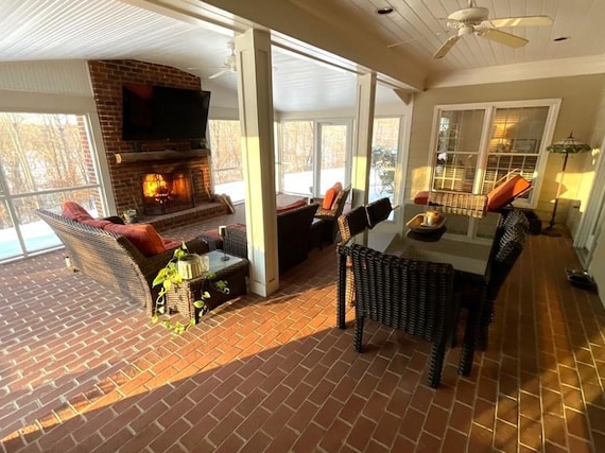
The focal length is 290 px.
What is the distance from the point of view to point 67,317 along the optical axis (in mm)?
2714

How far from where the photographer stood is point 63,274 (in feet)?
11.8

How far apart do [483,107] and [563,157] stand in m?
1.52

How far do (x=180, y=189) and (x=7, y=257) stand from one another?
2.68 meters

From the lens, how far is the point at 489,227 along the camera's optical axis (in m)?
2.64

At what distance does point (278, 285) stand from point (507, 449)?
2.18 metres

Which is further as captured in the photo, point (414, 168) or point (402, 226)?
point (414, 168)

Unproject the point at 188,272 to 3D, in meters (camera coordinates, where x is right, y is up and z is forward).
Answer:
(-0.92, -0.37, 2.33)

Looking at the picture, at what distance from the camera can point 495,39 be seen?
2.63 meters

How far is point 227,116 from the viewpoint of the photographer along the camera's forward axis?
659 cm

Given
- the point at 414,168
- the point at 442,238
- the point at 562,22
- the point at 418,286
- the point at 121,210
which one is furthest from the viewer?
the point at 414,168

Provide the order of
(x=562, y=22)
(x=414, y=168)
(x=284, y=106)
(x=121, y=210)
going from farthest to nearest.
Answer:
(x=284, y=106) → (x=414, y=168) → (x=121, y=210) → (x=562, y=22)

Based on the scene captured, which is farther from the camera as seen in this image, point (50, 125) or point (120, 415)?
point (50, 125)

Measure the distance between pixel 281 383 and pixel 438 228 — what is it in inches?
69.5

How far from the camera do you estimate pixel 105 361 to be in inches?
86.0

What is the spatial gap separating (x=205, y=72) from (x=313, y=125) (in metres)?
2.95

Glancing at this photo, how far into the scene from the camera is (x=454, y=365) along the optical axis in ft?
6.94

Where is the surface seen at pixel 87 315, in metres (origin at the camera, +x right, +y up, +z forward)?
(-2.04, -0.84, 2.74)

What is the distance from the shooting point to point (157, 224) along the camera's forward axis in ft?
16.5

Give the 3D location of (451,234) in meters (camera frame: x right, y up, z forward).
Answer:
(1.25, -0.07, 2.43)

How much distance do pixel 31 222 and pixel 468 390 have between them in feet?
18.6

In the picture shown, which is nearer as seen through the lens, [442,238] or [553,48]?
[442,238]

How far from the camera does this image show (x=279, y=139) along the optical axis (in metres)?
8.12
